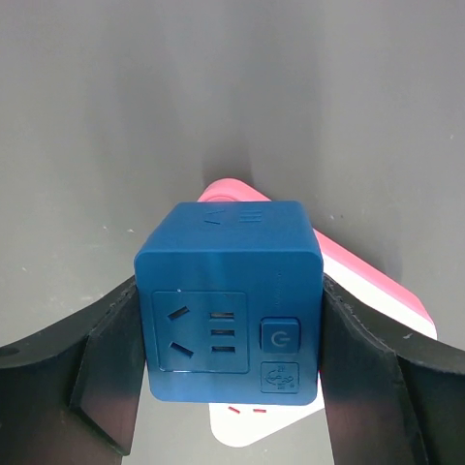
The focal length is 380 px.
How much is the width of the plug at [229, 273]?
2.2 in

